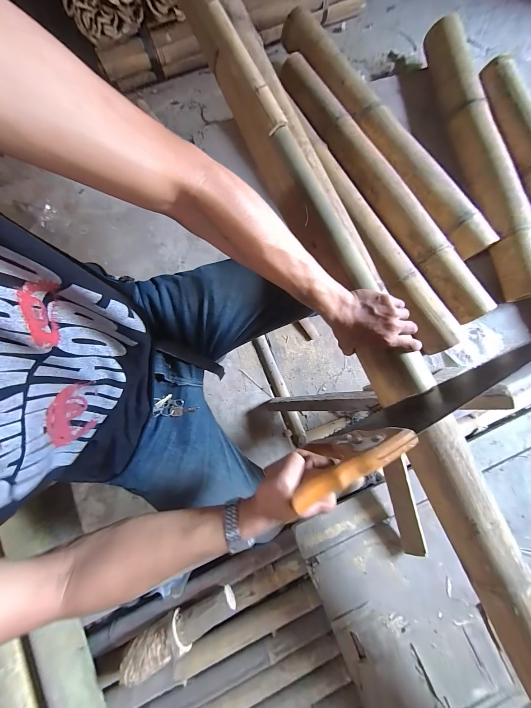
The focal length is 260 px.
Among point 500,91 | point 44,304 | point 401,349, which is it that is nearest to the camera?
point 44,304

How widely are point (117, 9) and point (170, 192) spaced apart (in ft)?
3.738

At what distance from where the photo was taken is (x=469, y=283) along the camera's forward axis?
2.318 ft

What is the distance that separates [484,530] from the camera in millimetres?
416

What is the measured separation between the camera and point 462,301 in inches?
27.98

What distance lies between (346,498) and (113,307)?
0.684 metres

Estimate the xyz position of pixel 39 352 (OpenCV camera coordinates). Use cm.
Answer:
(-22.6, -0.2, 25.6)

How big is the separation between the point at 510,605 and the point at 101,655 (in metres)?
0.879

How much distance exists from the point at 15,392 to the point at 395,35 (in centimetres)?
161.8

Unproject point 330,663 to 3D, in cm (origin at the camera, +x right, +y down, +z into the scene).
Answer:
(15.8, 75.5, 62.3)

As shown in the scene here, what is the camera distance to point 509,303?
0.781m

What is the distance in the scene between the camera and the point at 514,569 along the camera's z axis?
415 millimetres

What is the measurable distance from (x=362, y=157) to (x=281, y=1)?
2.394 feet

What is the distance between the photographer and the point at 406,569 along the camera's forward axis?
65.4 cm

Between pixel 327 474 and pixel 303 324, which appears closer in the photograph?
pixel 327 474

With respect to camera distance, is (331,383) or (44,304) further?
(331,383)

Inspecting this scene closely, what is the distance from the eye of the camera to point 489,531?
41.4cm

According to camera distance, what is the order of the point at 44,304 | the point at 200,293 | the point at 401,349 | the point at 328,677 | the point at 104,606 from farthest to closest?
the point at 328,677, the point at 200,293, the point at 401,349, the point at 104,606, the point at 44,304

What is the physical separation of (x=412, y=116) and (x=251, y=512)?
1.500m

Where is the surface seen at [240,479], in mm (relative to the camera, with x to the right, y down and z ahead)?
(-51, 258, 524)

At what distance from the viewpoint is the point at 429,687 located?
24.21 inches

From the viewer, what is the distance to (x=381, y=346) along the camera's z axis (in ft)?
1.340

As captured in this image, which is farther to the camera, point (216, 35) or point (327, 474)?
point (216, 35)
